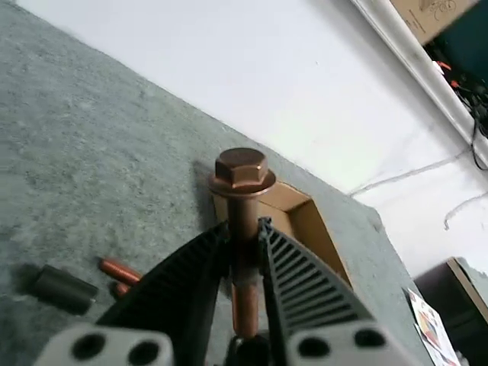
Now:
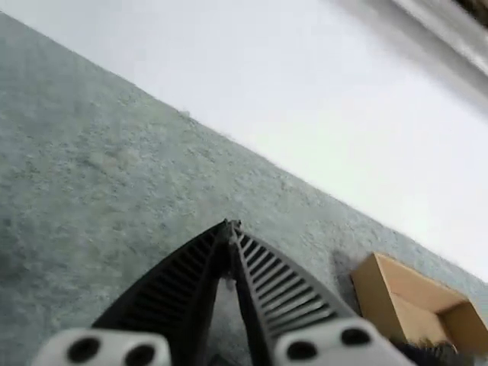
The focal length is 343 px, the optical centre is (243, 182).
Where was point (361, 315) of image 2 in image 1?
[216, 217]
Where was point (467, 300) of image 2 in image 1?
[310, 198]
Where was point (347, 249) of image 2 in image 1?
[209, 160]
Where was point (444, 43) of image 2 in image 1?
out of view
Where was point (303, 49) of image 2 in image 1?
out of view
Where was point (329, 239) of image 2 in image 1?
[191, 150]
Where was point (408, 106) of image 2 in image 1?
[269, 13]
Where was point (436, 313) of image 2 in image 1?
[285, 211]
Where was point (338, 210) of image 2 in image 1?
[204, 122]
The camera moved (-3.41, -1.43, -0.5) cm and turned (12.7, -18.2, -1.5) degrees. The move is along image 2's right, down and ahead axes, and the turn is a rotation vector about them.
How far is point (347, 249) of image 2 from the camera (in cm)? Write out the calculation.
In image 1: (209, 160)
Lens distortion: small
With the camera's turn undone = (209, 160) rotated by (-12.7, 18.2, 1.5) degrees = (320, 238)
Shift in x = 320 - 347 = -27 px
Pixels from centre = 320 - 243 = 77 px
Depth = (focal length * move right - pixels from centre * move ahead) / shift = (343 * (-3.41) - 77 * (-0.5)) / (-27) = (-1169.63 - (-38.5)) / (-27) = -1131.13 / (-27) = 41.9 cm
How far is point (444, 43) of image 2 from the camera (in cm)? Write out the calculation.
In image 1: out of view, so can't triangulate
Depth by eye ≈ 39.2 cm
